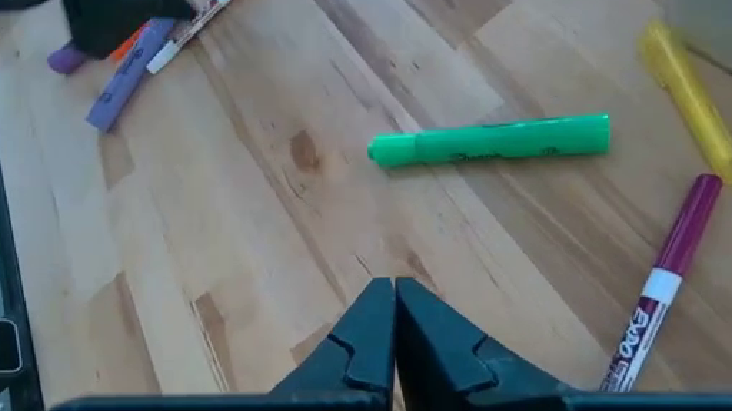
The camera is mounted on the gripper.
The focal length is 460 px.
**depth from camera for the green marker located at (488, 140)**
~0.238 m.

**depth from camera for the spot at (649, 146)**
~0.223 m.

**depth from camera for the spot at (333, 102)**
~0.301 m.

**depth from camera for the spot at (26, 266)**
~0.362 m.

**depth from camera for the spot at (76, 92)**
~0.411 m.

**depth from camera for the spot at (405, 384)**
~0.090 m.

